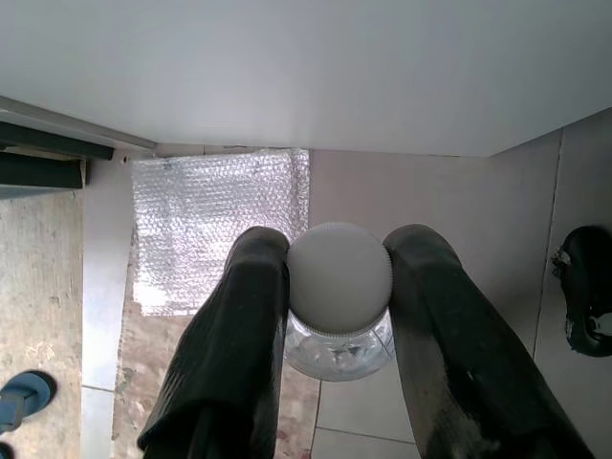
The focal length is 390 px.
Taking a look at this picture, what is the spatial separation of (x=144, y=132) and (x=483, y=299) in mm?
635

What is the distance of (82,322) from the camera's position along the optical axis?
75.4 centimetres

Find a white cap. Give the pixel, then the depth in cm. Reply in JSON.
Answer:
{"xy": [338, 276], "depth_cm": 8.7}

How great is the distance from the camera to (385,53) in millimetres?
255

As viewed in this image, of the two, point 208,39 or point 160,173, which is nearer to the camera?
point 208,39

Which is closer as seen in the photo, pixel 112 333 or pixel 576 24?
pixel 576 24

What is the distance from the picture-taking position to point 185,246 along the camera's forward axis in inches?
27.30

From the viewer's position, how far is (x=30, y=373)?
84.0cm

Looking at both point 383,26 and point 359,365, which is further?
point 383,26

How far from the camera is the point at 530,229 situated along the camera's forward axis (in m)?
0.613

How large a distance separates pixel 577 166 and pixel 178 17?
2.018 ft

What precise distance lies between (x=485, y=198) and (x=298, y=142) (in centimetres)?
31.0

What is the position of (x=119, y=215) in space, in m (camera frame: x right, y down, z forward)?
(-0.357, -0.022, 0.719)

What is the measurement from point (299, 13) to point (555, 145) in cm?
54.5

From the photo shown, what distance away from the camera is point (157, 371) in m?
0.735

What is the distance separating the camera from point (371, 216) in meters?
0.644

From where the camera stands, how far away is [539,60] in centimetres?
25.1

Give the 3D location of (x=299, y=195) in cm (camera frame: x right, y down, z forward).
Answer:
(-1.8, -5.4, 65.6)
